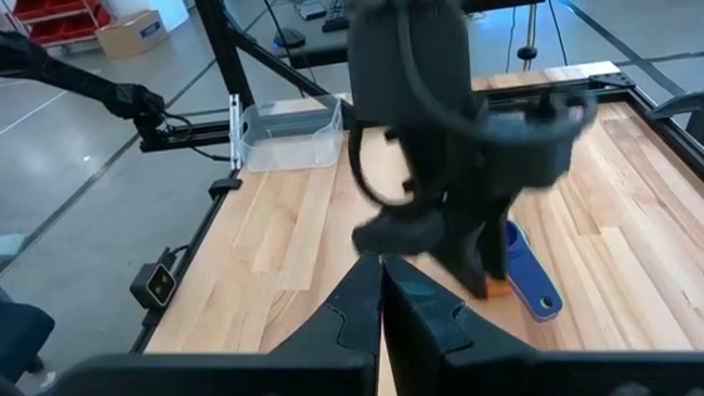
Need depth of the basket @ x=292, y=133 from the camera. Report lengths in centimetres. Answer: It's roughly 86.3 centimetres from the lens.
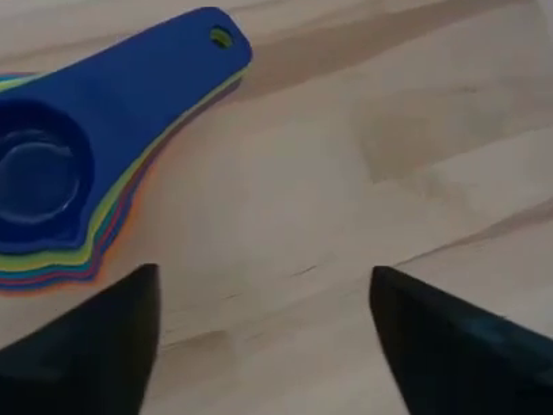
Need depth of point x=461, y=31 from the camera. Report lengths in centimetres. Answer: It's roughly 28.4 centimetres from the lens.
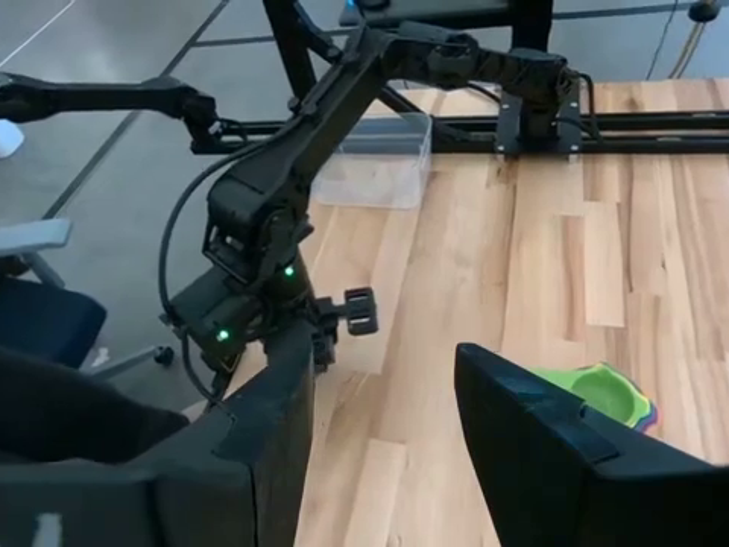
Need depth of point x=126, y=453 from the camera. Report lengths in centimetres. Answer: It's roughly 63.0 centimetres from the lens.
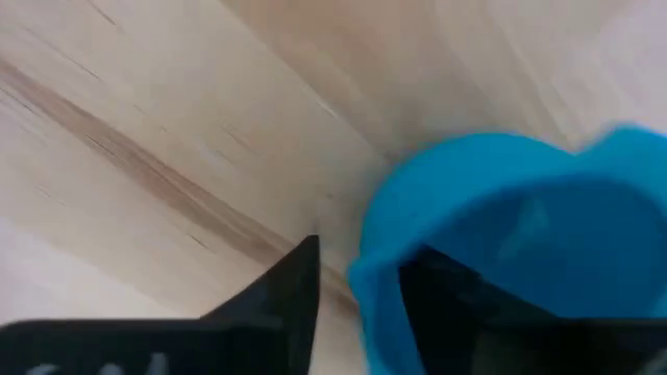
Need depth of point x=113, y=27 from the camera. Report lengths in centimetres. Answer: It's roughly 8.2 centimetres from the lens.
